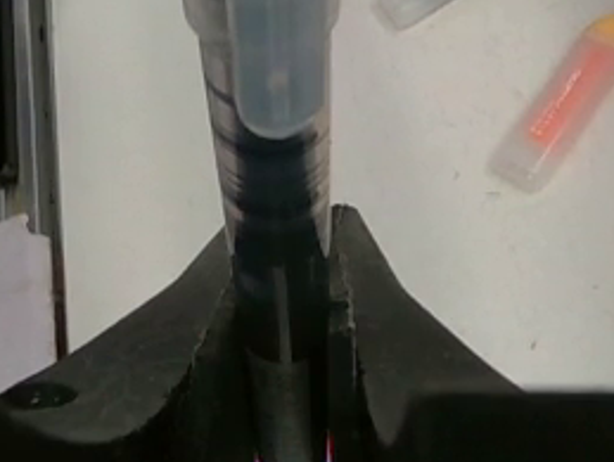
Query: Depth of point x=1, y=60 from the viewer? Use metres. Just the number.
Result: 0.495
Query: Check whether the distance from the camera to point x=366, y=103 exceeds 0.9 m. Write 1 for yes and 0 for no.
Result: 0
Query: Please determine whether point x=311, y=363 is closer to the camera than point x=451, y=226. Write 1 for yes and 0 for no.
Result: 1
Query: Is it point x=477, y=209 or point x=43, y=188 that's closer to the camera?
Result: point x=477, y=209
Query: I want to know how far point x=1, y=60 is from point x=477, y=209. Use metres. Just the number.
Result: 0.268
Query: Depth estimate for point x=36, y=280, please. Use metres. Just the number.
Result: 0.447
